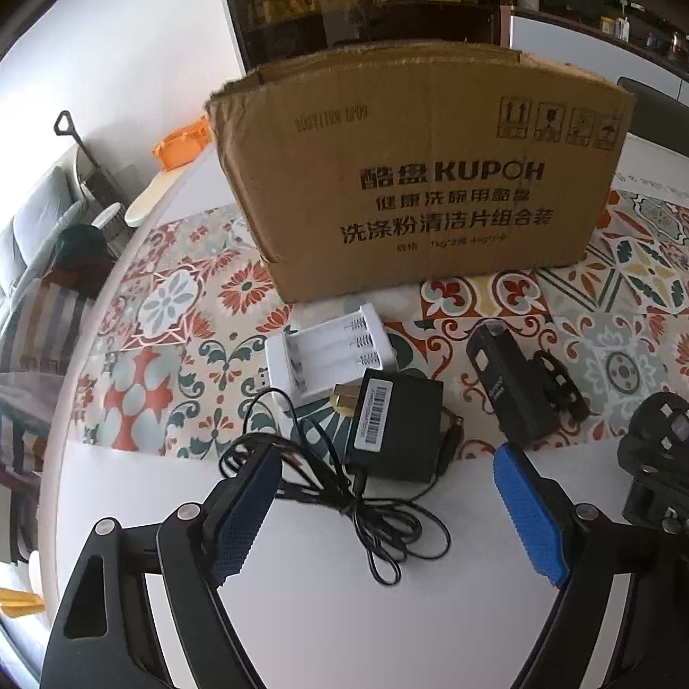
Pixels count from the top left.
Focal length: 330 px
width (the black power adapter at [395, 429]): 4.1 centimeters.
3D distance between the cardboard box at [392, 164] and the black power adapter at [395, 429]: 12.9 centimeters.
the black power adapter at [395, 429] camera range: 14.8 centimeters.
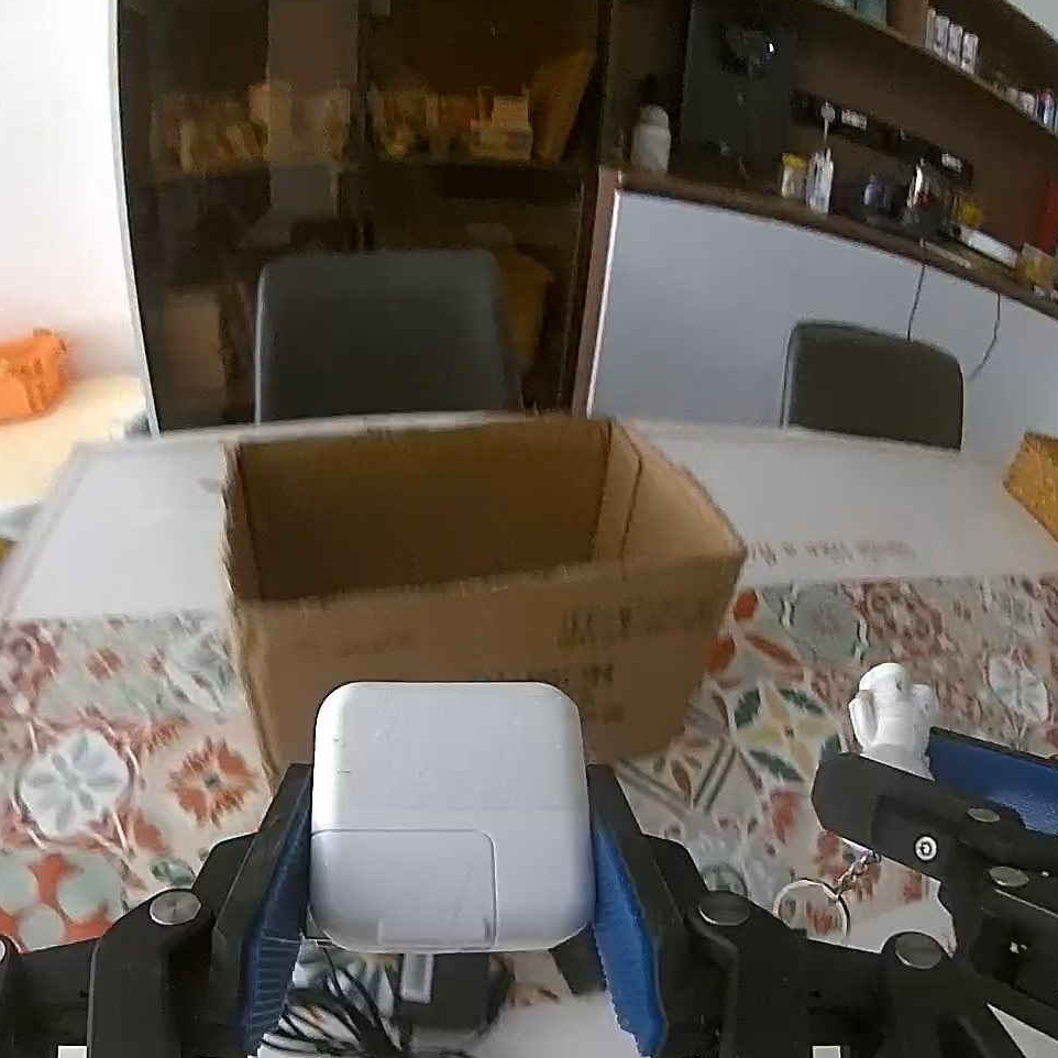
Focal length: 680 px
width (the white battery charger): 4.3 centimeters.
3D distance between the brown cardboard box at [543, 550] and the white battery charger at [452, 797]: 36.1 centimeters.
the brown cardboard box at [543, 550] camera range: 45.0 centimeters.
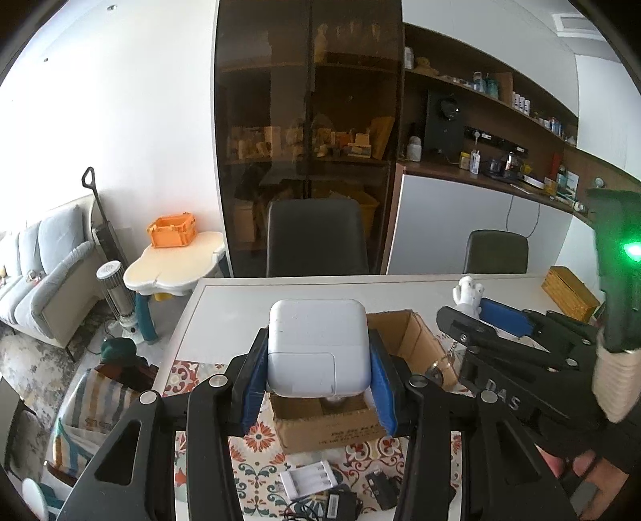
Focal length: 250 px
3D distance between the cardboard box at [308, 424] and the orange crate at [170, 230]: 142.5 centimeters.
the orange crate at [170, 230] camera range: 127.4 centimeters.
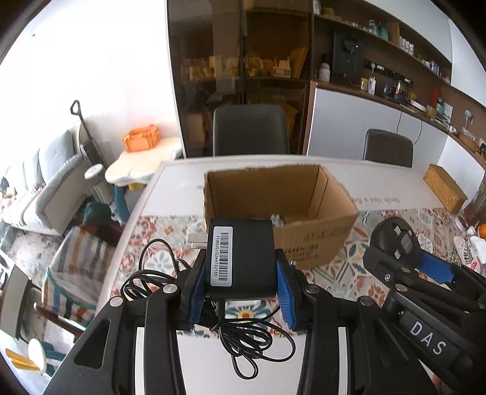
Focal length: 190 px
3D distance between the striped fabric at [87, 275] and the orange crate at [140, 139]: 124.6 centimeters.
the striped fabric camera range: 33.8 centimeters.
